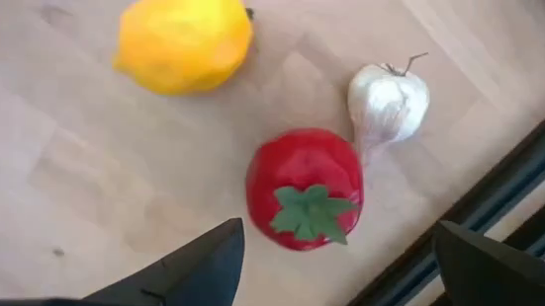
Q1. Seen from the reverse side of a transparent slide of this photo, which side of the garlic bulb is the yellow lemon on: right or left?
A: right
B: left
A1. A

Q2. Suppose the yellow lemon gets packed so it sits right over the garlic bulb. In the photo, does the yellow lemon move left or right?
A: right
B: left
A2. A

